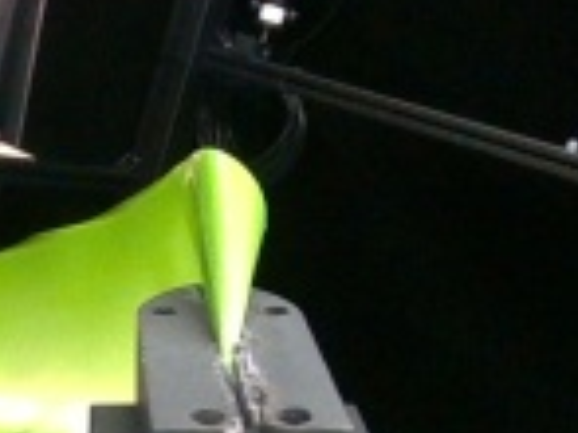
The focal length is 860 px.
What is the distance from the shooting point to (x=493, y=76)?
1418 millimetres

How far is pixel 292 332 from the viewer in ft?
0.348

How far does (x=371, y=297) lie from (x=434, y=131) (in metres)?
0.298

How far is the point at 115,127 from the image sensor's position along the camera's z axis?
1.592 meters

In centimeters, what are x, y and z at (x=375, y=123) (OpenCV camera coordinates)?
(13.7, -15.2, 150.7)

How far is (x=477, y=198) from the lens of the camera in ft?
4.666

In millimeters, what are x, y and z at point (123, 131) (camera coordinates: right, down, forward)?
(-313, -159, 1604)

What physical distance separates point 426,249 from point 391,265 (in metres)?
0.066

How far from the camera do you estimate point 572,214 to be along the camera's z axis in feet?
4.435

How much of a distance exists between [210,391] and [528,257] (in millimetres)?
1343

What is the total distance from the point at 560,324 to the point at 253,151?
0.615m

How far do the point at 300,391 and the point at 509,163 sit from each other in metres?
1.297

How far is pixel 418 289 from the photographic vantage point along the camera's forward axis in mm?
1461

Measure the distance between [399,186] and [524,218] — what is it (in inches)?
8.20

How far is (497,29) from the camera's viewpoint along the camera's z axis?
1.420 meters

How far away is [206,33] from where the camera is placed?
1.578 meters

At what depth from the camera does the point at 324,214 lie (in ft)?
5.094

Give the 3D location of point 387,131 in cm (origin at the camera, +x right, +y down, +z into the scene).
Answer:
(15.6, -13.8, 150.1)
